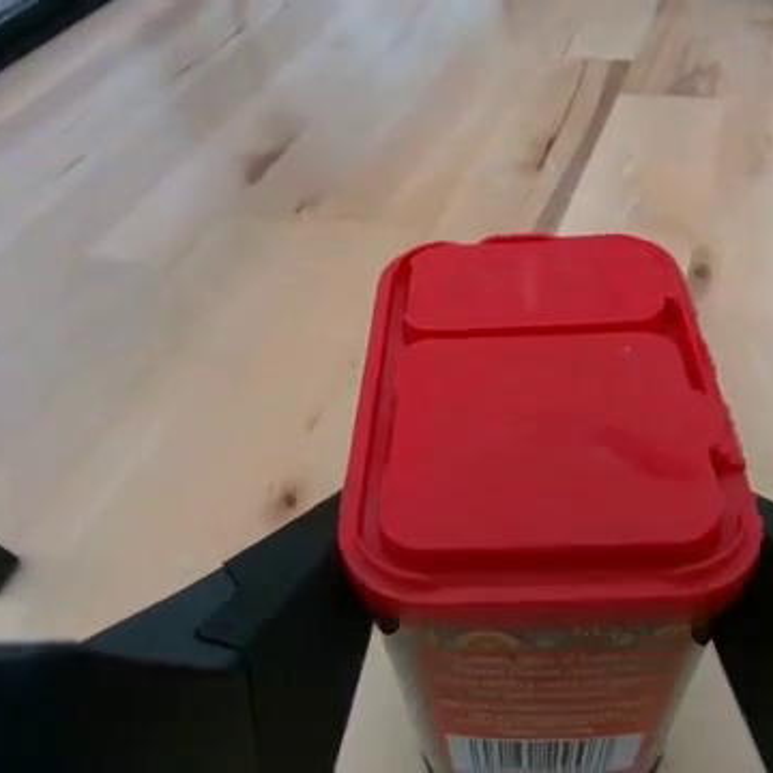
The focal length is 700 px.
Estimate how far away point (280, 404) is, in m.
0.207
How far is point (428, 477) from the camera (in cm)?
7.7
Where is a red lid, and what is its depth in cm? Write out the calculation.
Position in the image: (544, 419)
Opposite edges: (356, 428), (731, 424)
Apparent size = sqrt((731 - 356)**2 + (428 - 424)**2) = 375 px
Real size ~ 4.5 cm
Depth = focal length * real size / apparent size = 700 * 4.5 / 375 = 8.4 cm
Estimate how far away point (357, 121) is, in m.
0.314
